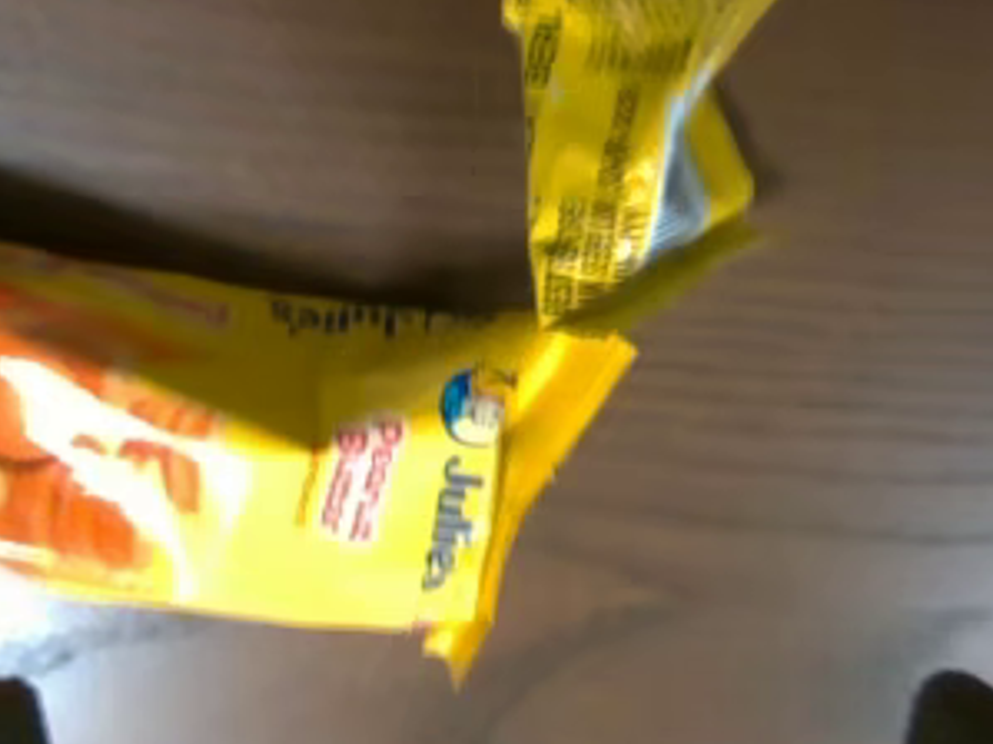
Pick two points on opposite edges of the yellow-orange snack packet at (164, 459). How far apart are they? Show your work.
Real size ≈ 5.0 cm
Opposite edges: (139, 604), (196, 280)
Size in pixels = sqrt((196 - 139)^2 + (604 - 280)^2) = 329 px
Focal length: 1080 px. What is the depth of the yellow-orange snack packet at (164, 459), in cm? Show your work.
Distance = focal length * real size / size in pixels = 1080 * 5.0 / 329 = 16.4 cm
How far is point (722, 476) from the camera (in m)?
0.21
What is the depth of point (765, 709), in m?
0.24
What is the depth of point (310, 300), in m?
0.18
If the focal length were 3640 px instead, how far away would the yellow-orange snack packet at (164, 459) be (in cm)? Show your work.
Distance = focal length * real size / size in pixels = 3640 * 5.0 / 329 = 55.3 cm
